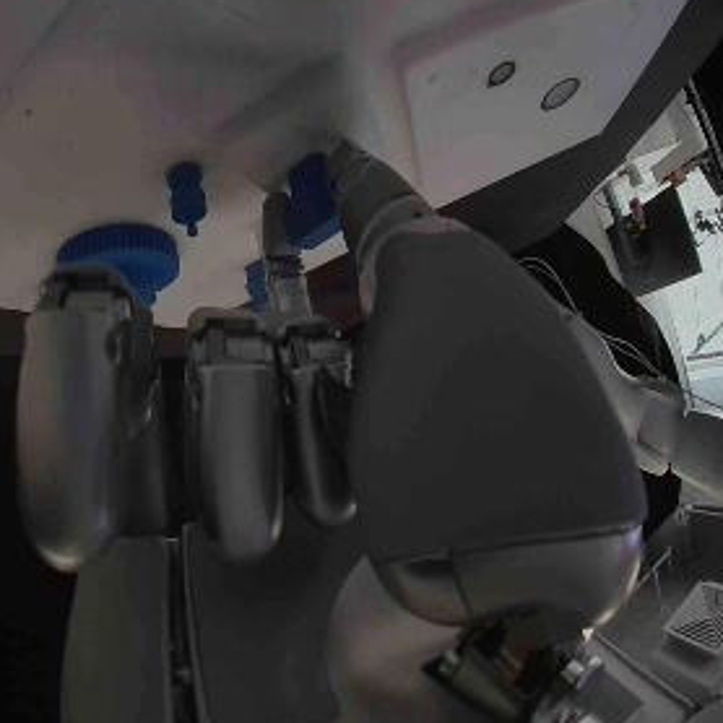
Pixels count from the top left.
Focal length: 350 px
Report the depth value at the spot at pixel x=542, y=146.
19.5 centimetres
Report the depth value at the blue knob at x=120, y=258.
12.7 centimetres
Report the depth value at the spot at pixel x=253, y=261.
21.9 centimetres
Report the depth value at the spot at pixel x=630, y=245.
131.7 centimetres
